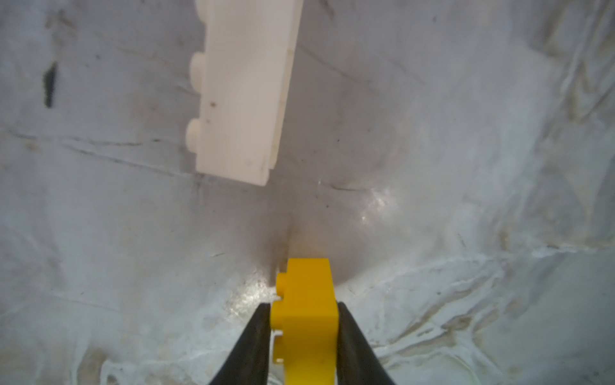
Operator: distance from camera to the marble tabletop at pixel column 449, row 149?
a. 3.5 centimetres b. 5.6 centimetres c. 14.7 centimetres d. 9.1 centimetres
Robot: d
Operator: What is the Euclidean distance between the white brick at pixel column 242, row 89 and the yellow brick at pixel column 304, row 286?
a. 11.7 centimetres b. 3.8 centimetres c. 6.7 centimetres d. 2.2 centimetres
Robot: c
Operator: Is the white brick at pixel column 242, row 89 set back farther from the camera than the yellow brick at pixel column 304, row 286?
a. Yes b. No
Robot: b
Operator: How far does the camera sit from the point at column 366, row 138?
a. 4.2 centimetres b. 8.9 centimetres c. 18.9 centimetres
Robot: b
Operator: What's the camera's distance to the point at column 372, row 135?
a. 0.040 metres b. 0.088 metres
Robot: b
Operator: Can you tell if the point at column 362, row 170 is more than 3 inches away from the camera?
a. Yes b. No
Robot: a
